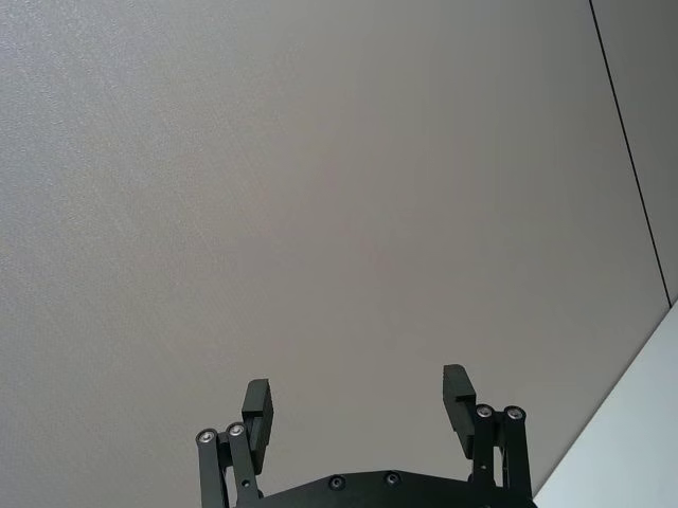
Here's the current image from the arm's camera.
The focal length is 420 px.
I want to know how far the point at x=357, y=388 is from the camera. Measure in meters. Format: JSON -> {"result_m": 0.281}
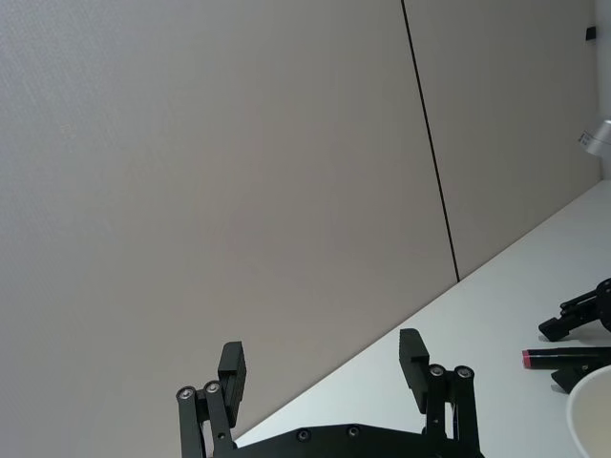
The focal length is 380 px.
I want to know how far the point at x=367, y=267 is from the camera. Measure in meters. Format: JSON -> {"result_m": 0.431}
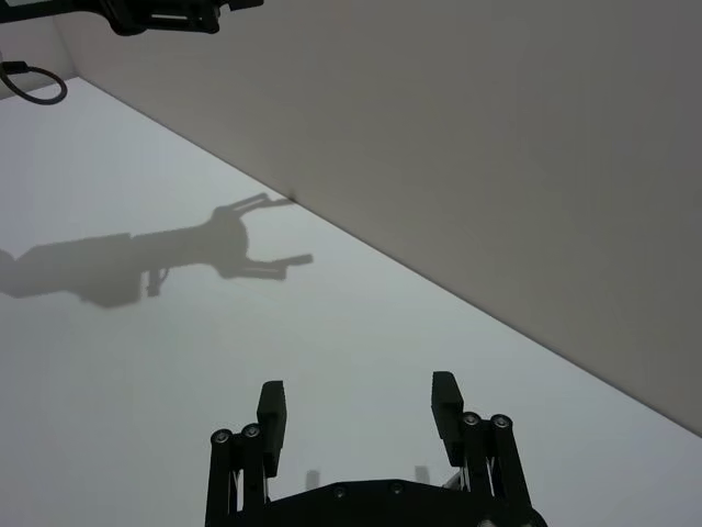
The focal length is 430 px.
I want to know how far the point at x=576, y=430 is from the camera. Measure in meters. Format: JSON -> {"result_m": 0.330}
